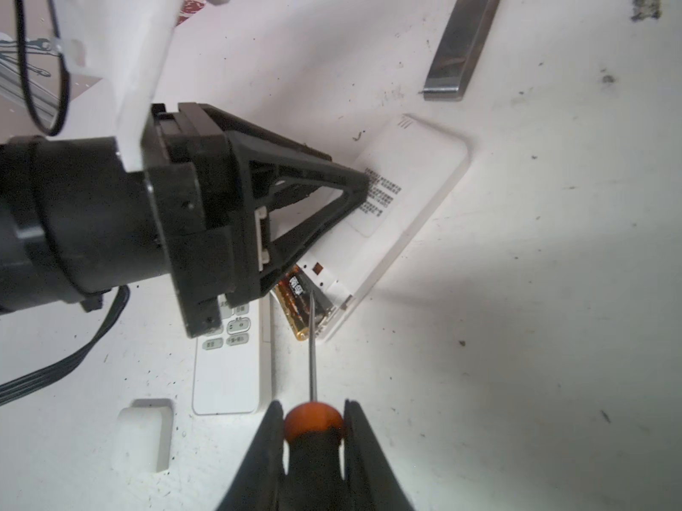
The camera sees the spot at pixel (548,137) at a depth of 148 mm.
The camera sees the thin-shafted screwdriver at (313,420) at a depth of 81 mm.
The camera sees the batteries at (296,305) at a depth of 165 mm.
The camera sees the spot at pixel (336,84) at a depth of 218 mm.
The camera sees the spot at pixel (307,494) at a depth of 68 mm.
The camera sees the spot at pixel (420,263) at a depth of 156 mm.
